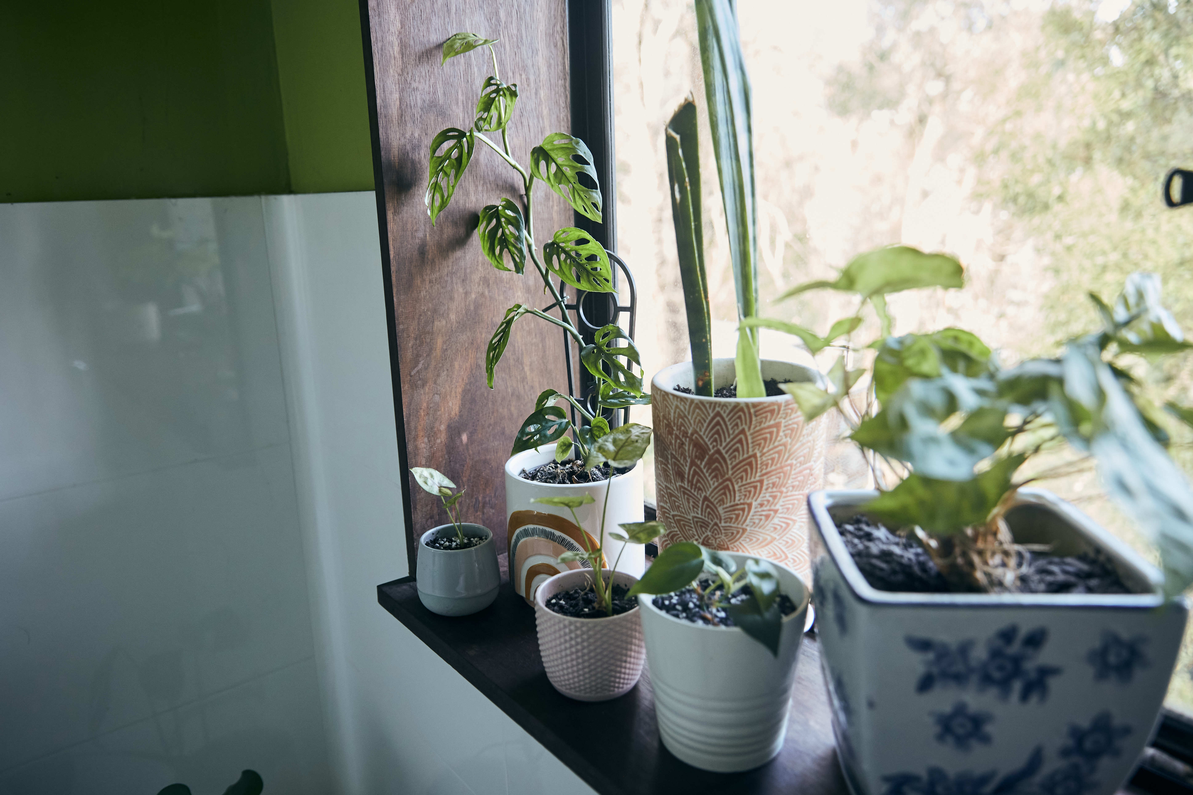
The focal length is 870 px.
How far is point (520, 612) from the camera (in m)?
0.835
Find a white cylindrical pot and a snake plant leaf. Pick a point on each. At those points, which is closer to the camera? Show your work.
White cylindrical pot: pixel (722, 684), depth ~ 55.0 cm
Snake plant leaf: pixel (690, 240), depth ~ 63.4 cm
Depths: 55.0 < 63.4
Closer to the camera: white cylindrical pot
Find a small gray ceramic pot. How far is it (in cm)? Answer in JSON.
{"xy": [458, 572], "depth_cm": 80.1}
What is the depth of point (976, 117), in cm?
62.4
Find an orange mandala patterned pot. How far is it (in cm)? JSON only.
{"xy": [736, 464], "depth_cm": 64.5}
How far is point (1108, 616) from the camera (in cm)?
42.9
